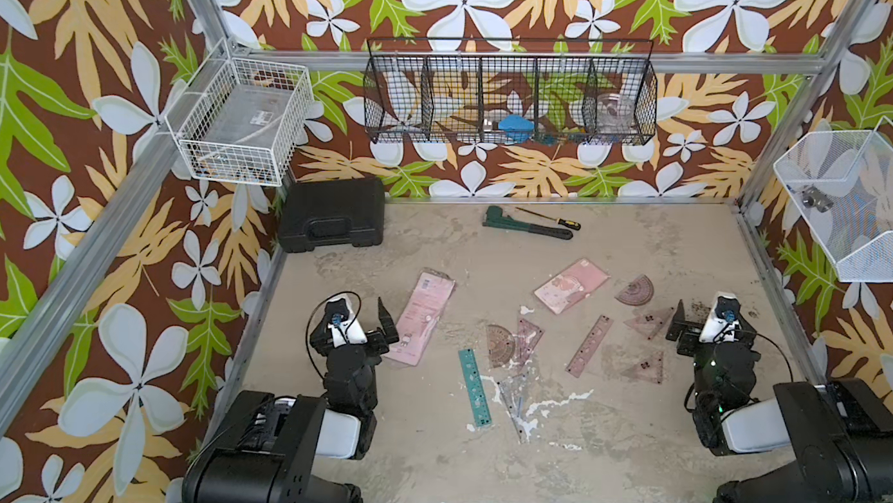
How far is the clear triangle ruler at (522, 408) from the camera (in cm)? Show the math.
Endpoints: (522, 377), (522, 440)
True size ≈ 11.6 cm
Apparent size = 440 - 377 = 63 px
Focal length ≈ 470 px
Distance = focal length × true size / apparent size = 470 × 11.6 / 63 = 86.5 cm
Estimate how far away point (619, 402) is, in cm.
90.3
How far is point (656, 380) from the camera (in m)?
0.927
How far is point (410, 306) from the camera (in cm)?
103.0
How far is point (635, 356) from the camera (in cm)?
96.4
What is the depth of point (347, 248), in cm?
112.7
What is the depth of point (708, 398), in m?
0.744
